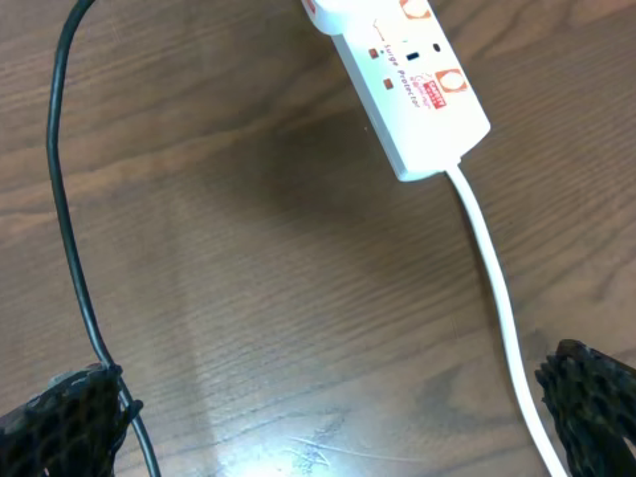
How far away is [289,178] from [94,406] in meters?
0.206

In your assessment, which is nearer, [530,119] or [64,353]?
[64,353]

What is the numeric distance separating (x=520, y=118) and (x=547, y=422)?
0.830ft

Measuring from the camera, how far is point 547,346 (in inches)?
10.55

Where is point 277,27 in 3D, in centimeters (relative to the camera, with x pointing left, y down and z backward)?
(2.8, -14.6, -29.5)

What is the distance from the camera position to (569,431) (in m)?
0.080

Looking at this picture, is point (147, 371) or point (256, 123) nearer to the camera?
point (147, 371)

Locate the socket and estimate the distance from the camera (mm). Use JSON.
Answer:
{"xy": [410, 80], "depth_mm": 264}

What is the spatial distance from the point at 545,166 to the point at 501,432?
173 millimetres

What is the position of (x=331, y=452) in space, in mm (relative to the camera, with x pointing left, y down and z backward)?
(-8, 127, -254)

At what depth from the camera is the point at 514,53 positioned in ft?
0.975

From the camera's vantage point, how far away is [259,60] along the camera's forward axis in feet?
0.954

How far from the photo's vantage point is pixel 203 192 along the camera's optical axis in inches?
10.86

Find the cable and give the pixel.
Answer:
(64, 199)

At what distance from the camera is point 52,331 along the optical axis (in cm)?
26.0

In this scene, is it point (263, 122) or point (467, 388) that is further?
point (263, 122)

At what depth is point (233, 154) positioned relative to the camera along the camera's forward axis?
28.0cm

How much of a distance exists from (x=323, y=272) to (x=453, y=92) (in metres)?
0.138

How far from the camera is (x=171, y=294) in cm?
26.5
